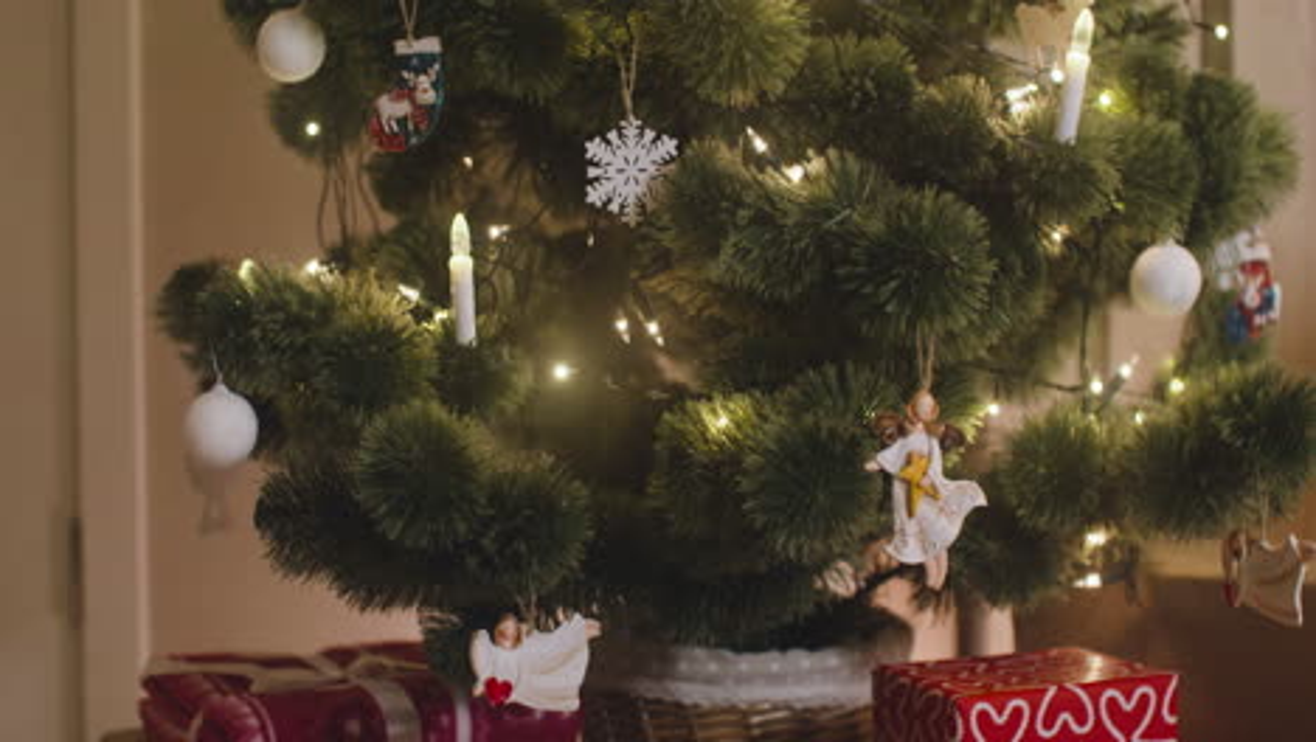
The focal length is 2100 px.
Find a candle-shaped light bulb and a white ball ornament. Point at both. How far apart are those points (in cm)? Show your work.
Candle-shaped light bulb: pixel (462, 282), depth ≈ 157.1 cm
White ball ornament: pixel (220, 428), depth ≈ 155.7 cm
Offset across the image ≈ 20.8 cm
Depth offset = 157.1 - 155.7 = 1.4 cm
Total distance = √(offset across the image² + depth offset²) = √(20.8² + 1.4²) = 20.8 cm
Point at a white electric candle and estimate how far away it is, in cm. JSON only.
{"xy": [1075, 77], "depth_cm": 154.2}
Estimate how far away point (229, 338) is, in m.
1.52
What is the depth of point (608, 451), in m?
1.77
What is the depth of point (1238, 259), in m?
1.79
